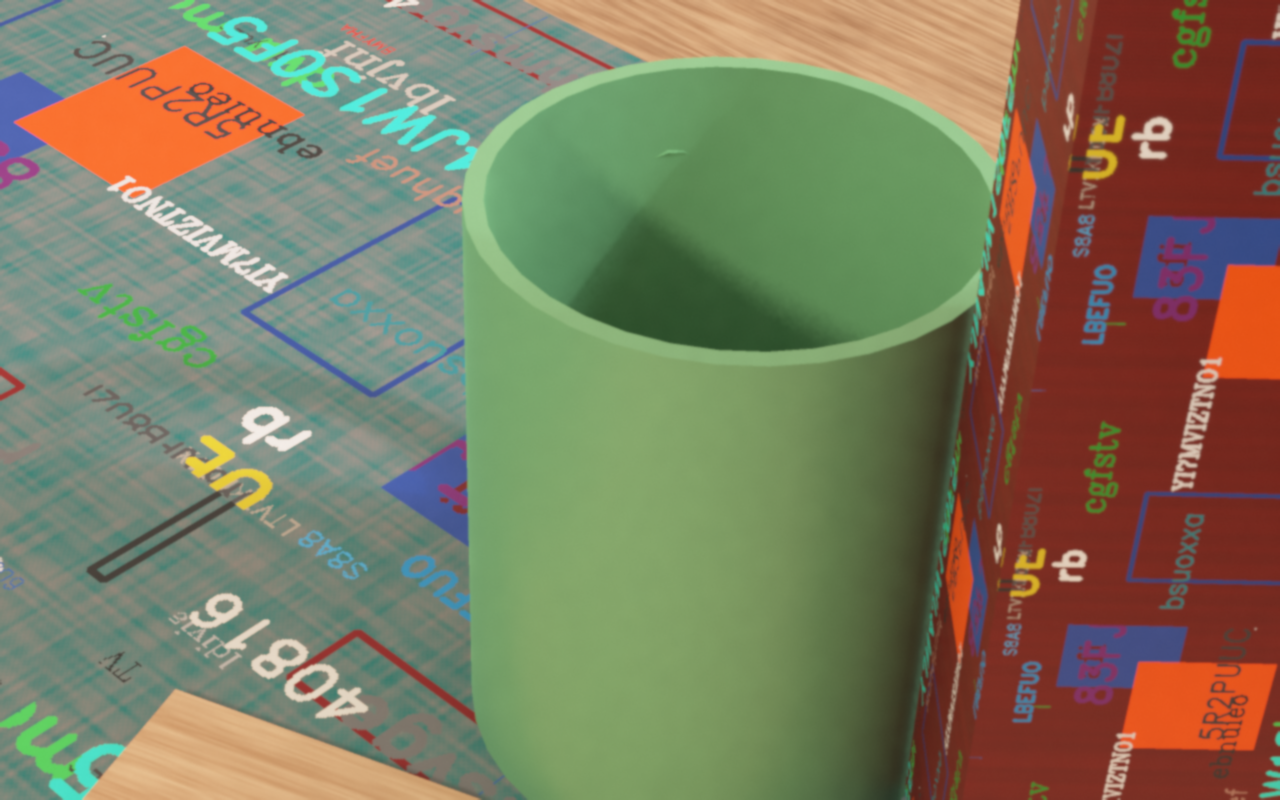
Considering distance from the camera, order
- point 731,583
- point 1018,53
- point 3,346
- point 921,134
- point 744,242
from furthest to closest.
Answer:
point 3,346
point 744,242
point 921,134
point 731,583
point 1018,53

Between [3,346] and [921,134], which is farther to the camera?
[3,346]

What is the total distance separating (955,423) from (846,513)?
20 millimetres

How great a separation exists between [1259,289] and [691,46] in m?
1.677

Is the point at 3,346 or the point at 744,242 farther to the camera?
the point at 3,346

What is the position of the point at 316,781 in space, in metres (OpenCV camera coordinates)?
(-0.050, 0.059, 0.366)

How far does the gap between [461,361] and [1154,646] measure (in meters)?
0.192

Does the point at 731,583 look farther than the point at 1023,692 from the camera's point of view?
Yes

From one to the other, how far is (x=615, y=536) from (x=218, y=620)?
0.338ft

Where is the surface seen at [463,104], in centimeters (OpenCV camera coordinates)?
(-4.0, -6.6, 52.9)

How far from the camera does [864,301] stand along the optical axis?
374 millimetres

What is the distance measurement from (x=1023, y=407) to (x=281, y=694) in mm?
158

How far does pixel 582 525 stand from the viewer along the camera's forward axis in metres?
0.324

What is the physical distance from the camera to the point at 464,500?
1.389ft

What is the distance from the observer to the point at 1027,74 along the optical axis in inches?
10.88

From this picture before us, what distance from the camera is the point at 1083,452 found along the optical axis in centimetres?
27.5

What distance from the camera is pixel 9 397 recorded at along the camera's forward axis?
17.42 inches

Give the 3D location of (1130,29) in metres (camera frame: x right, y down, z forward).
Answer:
(0.050, -0.038, 0.240)

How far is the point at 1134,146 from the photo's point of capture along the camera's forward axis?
0.249 metres

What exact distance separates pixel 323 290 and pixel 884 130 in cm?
15.6

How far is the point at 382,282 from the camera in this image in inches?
18.69

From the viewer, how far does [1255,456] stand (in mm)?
276

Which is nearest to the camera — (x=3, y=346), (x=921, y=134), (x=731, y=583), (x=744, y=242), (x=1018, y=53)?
(x=1018, y=53)
